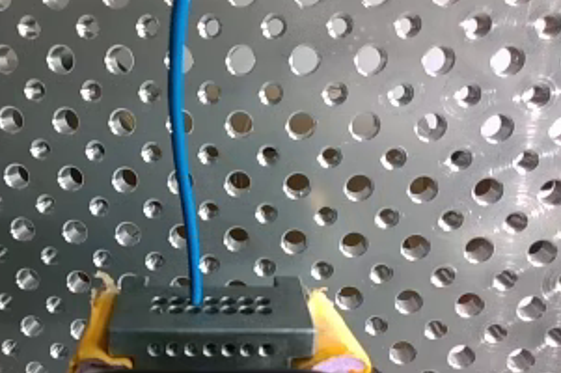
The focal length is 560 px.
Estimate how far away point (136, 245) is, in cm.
20.4
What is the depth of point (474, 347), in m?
0.20
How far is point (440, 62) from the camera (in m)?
0.17
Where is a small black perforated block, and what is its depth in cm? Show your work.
Pixel: (246, 331)
Edges: (110, 323), (312, 323)
Apparent size = 312 - 110 = 202 px
Real size: about 4.3 cm
Depth = focal length * real size / apparent size = 560 * 4.3 / 202 = 11.9 cm
